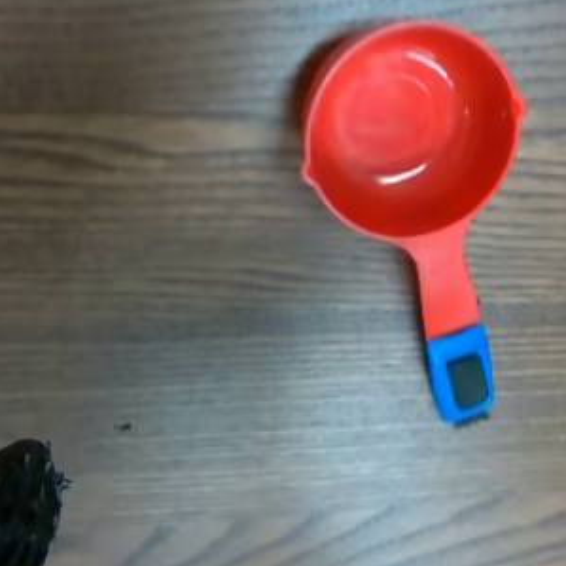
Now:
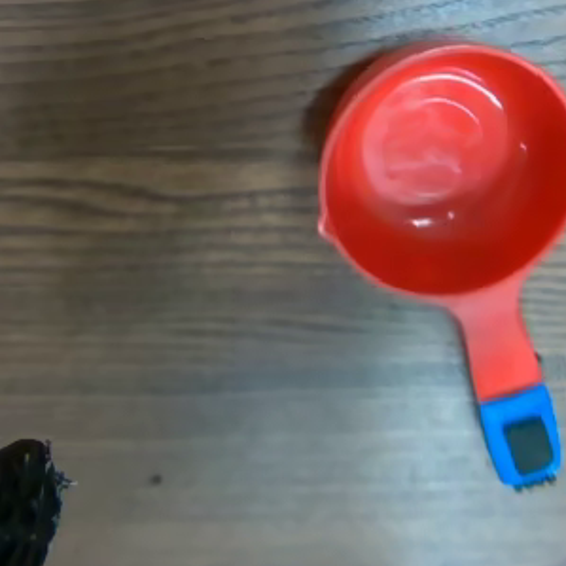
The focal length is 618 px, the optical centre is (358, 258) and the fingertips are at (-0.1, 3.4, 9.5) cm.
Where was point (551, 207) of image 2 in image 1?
[491, 166]
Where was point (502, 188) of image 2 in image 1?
[449, 152]
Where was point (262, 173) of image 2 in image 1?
[244, 133]
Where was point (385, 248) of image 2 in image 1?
[354, 200]
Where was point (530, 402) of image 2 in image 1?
[471, 339]
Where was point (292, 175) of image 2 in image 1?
[270, 136]
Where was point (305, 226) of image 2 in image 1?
[280, 182]
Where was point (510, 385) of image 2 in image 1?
[454, 324]
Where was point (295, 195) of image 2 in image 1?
[272, 155]
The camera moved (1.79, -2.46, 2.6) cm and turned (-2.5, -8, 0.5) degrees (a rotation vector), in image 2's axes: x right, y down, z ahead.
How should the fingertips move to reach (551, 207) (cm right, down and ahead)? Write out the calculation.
Same point in image 1: (491, 166)
Lens distortion: small
With the camera's turn undone = (491, 166) rotated by (2.5, 8, -0.5) degrees = (585, 132)
Shift in y = 132 − 207 = -75 px
Pixels from centre = 132 − 258 = -126 px
Depth = (focal length × move down − pixels from centre × move ahead) ÷ shift = (618 × (-2.46) − (-126) × 2.6) ÷ (-75) = (-1520.28 − (-327.6)) ÷ (-75) = -1192.68 ÷ (-75) = 15.9 cm
Right of the camera = (x − centre x) × depth ÷ focal length = (551 − 358) × 15.9 ÷ 618 = 5.0 cm
Down from the camera = (y − centre y) × depth ÷ focal length = (207 − 258) × 15.9 ÷ 618 = -1.3 cm
From the fingertips = (right, down, depth) − fingertips = (5.0, -1.3, 15.9) − (-0.1, 3.4, 9.5) = (5.1, -4.7, 6.4) cm
Between the fingers? no
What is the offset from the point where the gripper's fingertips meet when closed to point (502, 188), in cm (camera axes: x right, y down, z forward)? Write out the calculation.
Same point in image 1: (449, 152)
Lens distortion: small
With the camera's turn undone = (449, 152) rotated by (2.5, 8, -0.5) degrees = (540, 119)
Shift in y = 119 − 188 = -69 px
Pixels from centre = 119 − 258 = -139 px
Depth = (focal length × move down − pixels from centre × move ahead) ÷ shift = (618 × (-2.46) − (-139) × 2.6) ÷ (-69) = (-1520.28 − (-361.4)) ÷ (-69) = -1158.88 ÷ (-69) = 16.8 cm
Right of the camera = (x − centre x) × depth ÷ focal length = (502 − 358) × 16.8 ÷ 618 = 3.9 cm
Down from the camera = (y − centre y) × depth ÷ focal length = (188 − 258) × 16.8 ÷ 618 = -1.9 cm
From the fingertips = (right, down, depth) − fingertips = (3.9, -1.9, 16.8) − (-0.1, 3.4, 9.5) = (4.0, -5.3, 7.3) cm
Between the fingers? no
